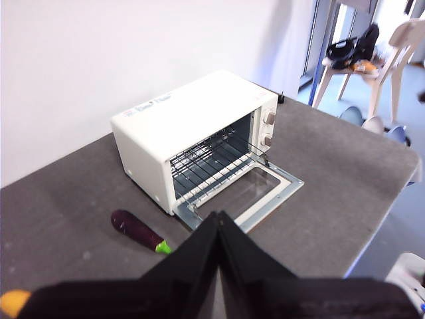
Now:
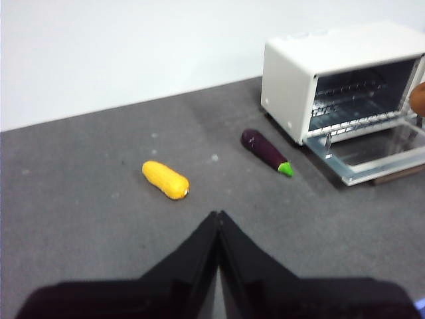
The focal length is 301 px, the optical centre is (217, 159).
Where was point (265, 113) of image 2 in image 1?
[132, 181]
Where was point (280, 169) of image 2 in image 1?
[158, 251]
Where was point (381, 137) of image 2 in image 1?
[241, 180]
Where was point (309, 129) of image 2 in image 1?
[177, 197]
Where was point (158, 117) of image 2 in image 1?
[9, 217]
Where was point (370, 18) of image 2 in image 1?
[211, 51]
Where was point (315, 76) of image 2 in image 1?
[166, 161]
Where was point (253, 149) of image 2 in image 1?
[126, 233]
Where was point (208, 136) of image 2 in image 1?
[74, 227]
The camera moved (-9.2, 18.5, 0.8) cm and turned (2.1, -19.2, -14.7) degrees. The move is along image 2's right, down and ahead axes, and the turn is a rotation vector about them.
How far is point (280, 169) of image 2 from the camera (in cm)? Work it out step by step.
Match in image 1: (158, 251)
Lens distortion: small
Without the rotation = (158, 251) rotated by (-2.1, 19.2, 14.7) degrees = (236, 256)
Shift in y = 256 - 169 = 87 px
Pixels from centre = 256 - 159 = 97 px
Depth = (focal length * move down - pixels from centre * move ahead) / shift = (301 * 18.5 - 97 * 0.8) / 87 = (5568.5 - 77.6) / 87 = 5490.9 / 87 = 63.1 cm
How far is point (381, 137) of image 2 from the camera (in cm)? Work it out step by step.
Match in image 1: (241, 180)
Lens distortion: small
Without the rotation = (241, 180) rotated by (-2.1, 19.2, 14.7) degrees = (340, 213)
Shift in y = 213 - 137 = 76 px
Pixels from centre = 213 - 159 = 54 px
Depth = (focal length * move down - pixels from centre * move ahead) / shift = (301 * 18.5 - 54 * 0.8) / 76 = (5568.5 - 43.2) / 76 = 5525.3 / 76 = 72.7 cm
